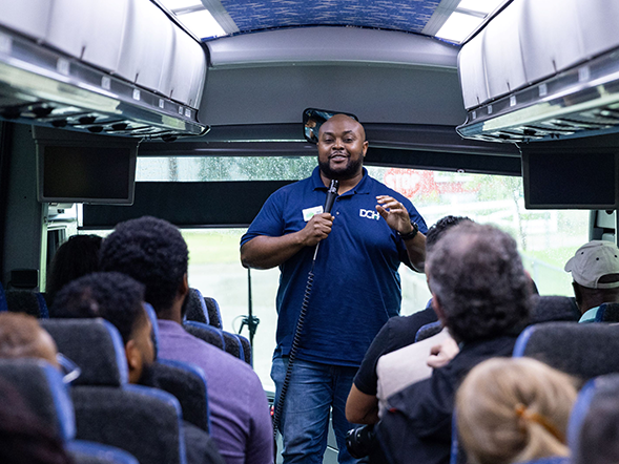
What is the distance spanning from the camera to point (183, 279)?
280cm

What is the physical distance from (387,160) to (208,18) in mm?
2075

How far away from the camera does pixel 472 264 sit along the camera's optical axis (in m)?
2.13

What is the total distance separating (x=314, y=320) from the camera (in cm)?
416

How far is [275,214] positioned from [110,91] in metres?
1.18

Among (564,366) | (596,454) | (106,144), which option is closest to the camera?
(596,454)

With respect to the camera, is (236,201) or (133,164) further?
(236,201)

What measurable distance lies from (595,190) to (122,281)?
3.50 meters

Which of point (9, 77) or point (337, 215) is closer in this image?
point (9, 77)

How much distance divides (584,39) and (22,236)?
4.64 meters

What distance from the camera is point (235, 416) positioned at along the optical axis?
8.52 feet

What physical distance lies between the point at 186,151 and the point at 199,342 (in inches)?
159

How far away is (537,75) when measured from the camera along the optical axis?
3.62 m

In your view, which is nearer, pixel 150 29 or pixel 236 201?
pixel 150 29

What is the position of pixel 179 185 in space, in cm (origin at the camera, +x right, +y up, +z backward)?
(-108, 39, -656)

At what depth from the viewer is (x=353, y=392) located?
9.38 feet

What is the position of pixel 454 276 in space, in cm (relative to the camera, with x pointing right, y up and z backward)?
(39, -12, -215)

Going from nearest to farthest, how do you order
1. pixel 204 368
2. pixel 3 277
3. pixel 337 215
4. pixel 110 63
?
pixel 204 368, pixel 110 63, pixel 337 215, pixel 3 277

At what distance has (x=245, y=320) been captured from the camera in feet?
22.2

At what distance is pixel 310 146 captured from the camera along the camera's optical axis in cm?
640

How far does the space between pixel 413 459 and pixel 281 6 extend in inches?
138

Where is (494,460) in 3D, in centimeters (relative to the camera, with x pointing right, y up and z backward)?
(37, -45, -156)

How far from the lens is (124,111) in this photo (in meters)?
4.04
